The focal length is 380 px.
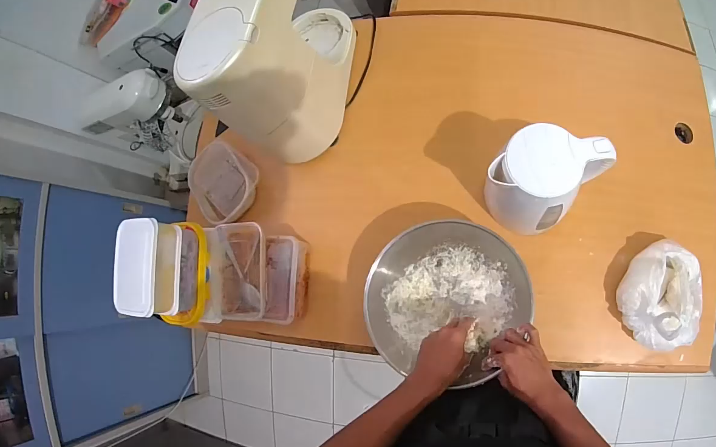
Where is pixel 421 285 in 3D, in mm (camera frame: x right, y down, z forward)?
(113, 111, 661)

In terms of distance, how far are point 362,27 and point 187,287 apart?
0.653 metres

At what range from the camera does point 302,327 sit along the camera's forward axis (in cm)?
71.7

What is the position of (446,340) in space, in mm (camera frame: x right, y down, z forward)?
(131, 176, 531)

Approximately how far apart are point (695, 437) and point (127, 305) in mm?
1957

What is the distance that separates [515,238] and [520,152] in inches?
9.07

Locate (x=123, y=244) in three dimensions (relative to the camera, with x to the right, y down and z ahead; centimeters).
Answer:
(-40.2, 1.4, 54.5)

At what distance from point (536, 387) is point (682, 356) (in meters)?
0.377

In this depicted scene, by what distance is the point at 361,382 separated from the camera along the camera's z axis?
4.600 ft

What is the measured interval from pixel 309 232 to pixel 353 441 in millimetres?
438

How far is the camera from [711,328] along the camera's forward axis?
470mm

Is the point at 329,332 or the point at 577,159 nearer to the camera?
the point at 577,159

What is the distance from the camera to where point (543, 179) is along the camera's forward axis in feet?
1.426

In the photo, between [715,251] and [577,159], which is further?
[715,251]

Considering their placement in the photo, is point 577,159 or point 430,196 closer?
point 577,159

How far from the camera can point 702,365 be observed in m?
0.458

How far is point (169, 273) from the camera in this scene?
22.82 inches

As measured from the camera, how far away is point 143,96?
1.110 meters

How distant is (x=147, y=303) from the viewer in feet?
1.684

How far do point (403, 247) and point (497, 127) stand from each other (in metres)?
0.289

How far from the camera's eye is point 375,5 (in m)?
1.276
